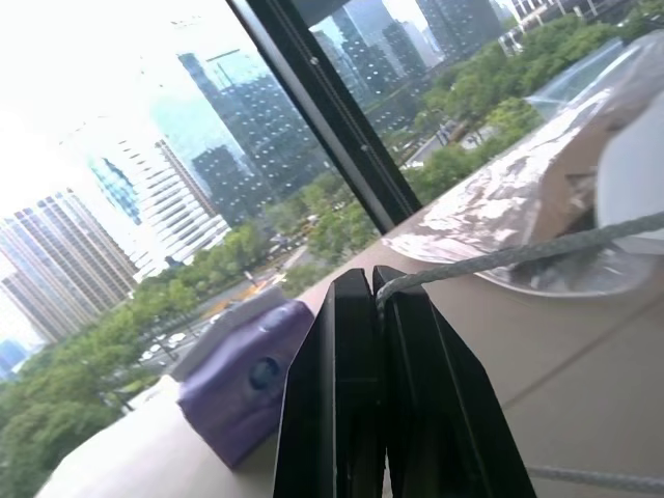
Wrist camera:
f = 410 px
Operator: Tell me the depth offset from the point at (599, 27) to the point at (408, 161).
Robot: 312 mm
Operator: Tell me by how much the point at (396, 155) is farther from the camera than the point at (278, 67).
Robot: 168 mm
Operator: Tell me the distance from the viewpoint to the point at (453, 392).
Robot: 61 mm
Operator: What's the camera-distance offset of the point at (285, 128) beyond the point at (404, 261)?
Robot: 640 mm
